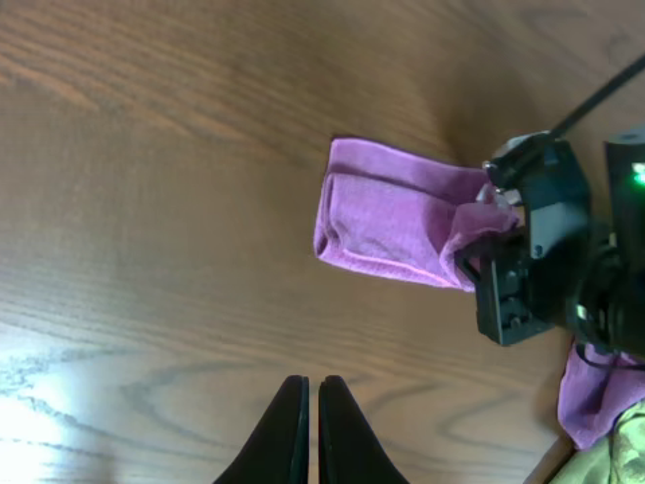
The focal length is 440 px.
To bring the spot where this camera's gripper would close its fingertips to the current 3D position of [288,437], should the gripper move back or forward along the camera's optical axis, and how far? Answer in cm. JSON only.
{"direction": "back", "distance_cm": 2.9}

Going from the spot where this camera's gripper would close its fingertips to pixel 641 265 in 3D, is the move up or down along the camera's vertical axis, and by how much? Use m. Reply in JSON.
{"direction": "up", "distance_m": 0.023}

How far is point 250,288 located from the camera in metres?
0.38

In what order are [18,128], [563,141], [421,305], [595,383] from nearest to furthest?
[563,141]
[18,128]
[421,305]
[595,383]

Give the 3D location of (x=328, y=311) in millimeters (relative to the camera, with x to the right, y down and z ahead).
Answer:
(5, 65, 410)

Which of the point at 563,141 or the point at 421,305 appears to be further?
the point at 421,305

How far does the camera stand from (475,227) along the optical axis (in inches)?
15.91

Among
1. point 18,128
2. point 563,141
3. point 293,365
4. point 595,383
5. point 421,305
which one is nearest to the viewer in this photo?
point 563,141

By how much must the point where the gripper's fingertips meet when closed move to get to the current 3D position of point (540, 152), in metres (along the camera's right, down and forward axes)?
(0.138, -0.089, 0.176)

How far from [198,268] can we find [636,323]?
0.984ft

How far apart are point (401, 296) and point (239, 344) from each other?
166mm

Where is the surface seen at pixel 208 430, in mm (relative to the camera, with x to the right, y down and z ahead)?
(-98, 162, 369)

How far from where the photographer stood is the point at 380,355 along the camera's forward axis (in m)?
0.43

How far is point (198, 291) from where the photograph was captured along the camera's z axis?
1.200 feet

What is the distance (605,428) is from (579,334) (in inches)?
13.71

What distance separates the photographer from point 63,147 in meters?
0.33

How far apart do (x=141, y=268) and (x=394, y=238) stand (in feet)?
0.76

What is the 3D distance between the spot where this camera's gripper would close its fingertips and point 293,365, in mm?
313

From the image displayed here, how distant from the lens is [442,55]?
1.501 feet

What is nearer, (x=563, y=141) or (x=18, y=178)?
(x=563, y=141)

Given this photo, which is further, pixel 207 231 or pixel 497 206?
pixel 497 206

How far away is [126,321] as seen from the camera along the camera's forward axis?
345mm

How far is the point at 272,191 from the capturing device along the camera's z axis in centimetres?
39.0

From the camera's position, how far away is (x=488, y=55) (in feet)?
1.57

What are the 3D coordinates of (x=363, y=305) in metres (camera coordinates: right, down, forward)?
(0.039, 0.062, 0.423)

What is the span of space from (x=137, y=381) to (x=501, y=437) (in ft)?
1.28

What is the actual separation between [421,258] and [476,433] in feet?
0.68
